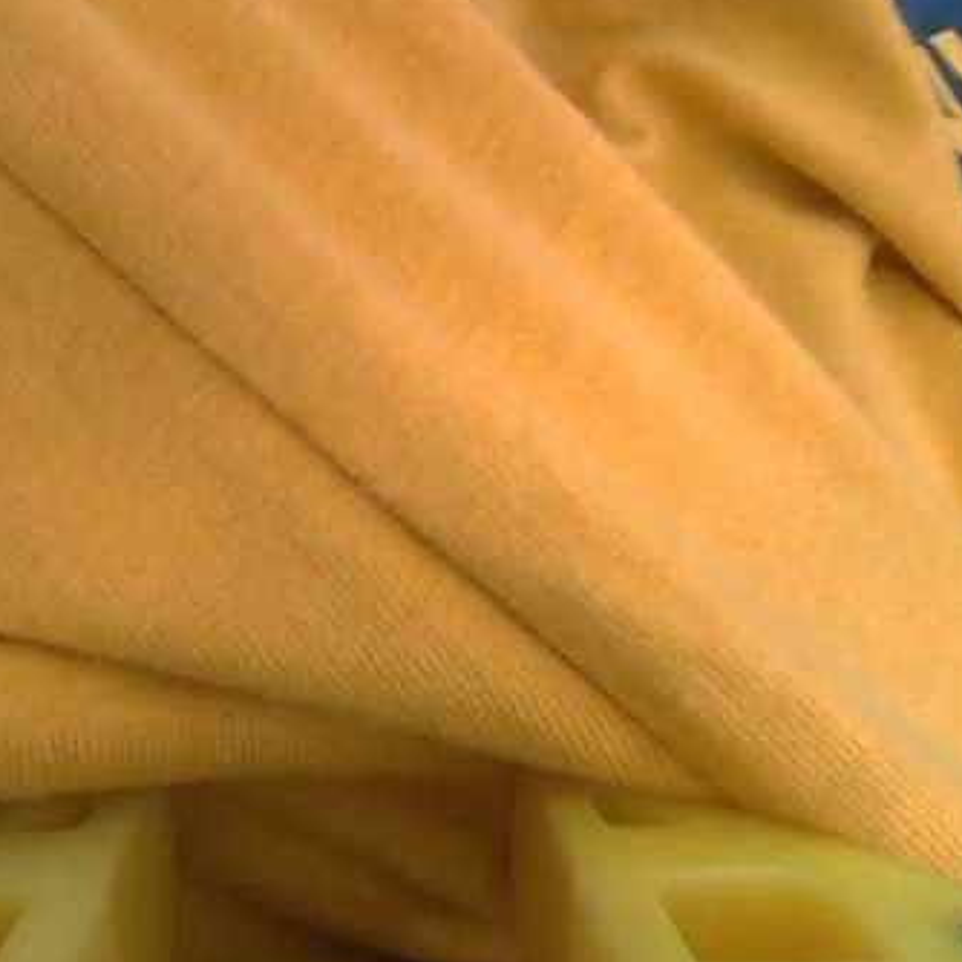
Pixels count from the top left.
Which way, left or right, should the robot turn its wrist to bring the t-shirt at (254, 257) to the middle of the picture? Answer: left
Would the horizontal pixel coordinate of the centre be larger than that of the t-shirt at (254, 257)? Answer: yes
